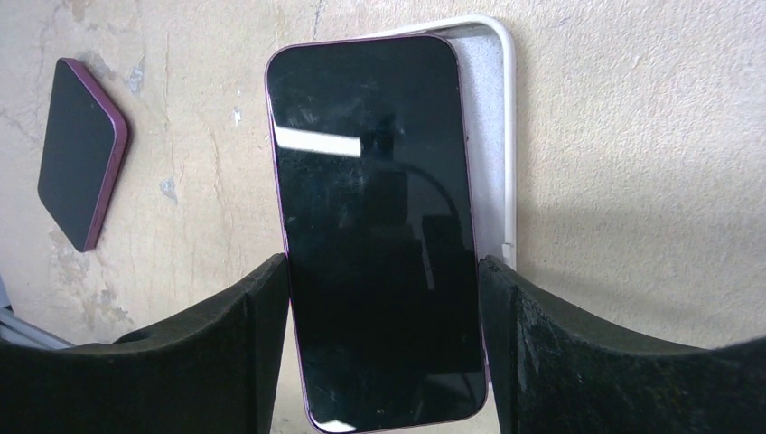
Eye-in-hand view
Q: Report fingertip-to-white phone case at pixel column 502, row 136 range. No need to be exact.
A: 7 cm
